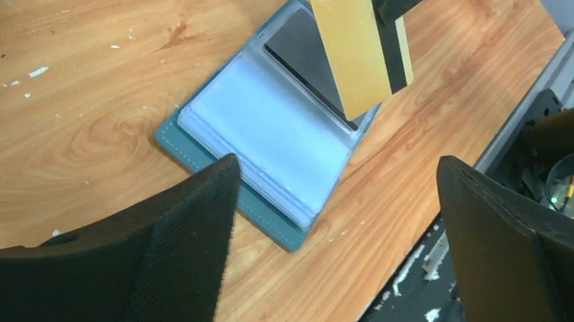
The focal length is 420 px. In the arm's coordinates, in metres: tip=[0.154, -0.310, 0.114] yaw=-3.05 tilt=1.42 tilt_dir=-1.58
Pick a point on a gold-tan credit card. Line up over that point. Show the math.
Gold-tan credit card: at (364, 41)
Spot straight below the gripper: (231, 223)
Gap right in the picture ≈ 0.035 m
Gap up in the picture ≈ 0.092 m
Picture right, in the arm's axes = (cos(yaw), sin(yaw)) = (cos(-3.05), sin(-3.05)) = (-0.996, -0.091)
Picture up, in the arm's axes = (-sin(yaw), cos(yaw)) = (0.091, -0.996)
Move = gap right * picture right + gap up * picture up = 0.035 * (-0.996, -0.091) + 0.092 * (0.091, -0.996) = (-0.026, -0.095) m
New position = tip + move = (0.154, -0.310) + (-0.026, -0.095) = (0.128, -0.405) m
Length of the move = sqrt((-0.026)^2 + (-0.095)^2) = 0.098 m
Lined up before moving (within 0.02 m)? 0.098 >= 0.02, so no
